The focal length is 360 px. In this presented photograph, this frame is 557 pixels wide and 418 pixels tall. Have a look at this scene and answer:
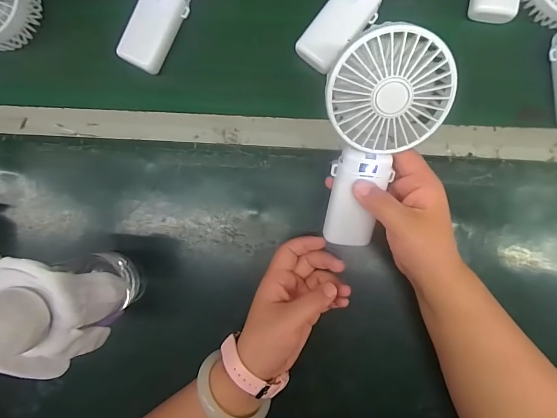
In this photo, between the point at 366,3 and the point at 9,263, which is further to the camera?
the point at 366,3

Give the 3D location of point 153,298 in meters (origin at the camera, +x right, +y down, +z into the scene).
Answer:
(-0.134, 0.096, 0.389)

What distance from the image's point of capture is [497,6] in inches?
13.87

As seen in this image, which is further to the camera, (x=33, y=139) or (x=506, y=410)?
(x=33, y=139)

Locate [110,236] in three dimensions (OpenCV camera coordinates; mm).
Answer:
(-176, 29, 383)

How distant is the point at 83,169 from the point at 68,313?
0.179m

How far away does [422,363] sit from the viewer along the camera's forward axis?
0.363 meters

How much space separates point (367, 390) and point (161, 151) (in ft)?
1.067

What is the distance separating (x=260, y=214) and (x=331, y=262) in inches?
3.45

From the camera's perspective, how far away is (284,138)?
0.383 meters

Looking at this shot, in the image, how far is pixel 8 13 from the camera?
368 millimetres

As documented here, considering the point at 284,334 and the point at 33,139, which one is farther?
the point at 33,139

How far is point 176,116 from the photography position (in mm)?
381

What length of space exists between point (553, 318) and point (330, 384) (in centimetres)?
23.3

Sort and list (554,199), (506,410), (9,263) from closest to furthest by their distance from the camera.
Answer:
1. (9,263)
2. (506,410)
3. (554,199)

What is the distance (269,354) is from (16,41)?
41.4 cm

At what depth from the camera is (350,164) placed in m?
0.290

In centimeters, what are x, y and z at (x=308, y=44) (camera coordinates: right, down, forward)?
(3.1, -16.8, 36.7)

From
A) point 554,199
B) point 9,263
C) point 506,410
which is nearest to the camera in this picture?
point 9,263

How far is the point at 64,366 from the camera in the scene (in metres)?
0.286

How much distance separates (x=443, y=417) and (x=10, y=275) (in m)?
0.392

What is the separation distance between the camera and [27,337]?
0.240 m

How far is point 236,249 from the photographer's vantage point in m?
0.378
